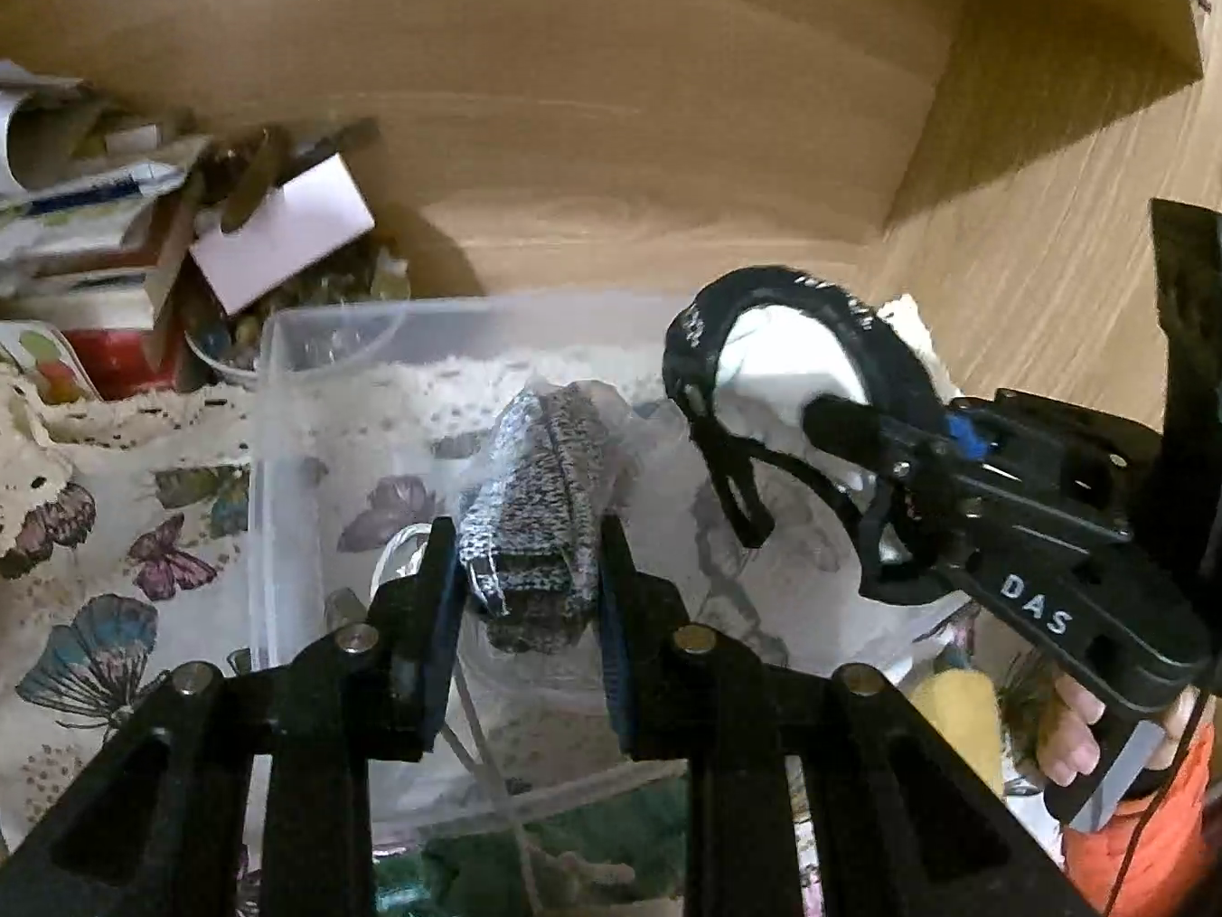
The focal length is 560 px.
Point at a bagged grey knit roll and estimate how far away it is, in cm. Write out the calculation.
Location: (540, 497)
Edge pixels: (468, 503), (601, 526)
Size in pixels = sqrt((601 - 468)^2 + (526 - 503)^2) = 135 px
Physical size ≈ 2.9 cm
Distance = focal length * physical size / size in pixels = 560 * 2.9 / 135 = 12.0 cm
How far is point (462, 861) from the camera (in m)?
0.12
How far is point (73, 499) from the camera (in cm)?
16.5
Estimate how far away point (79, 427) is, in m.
0.15
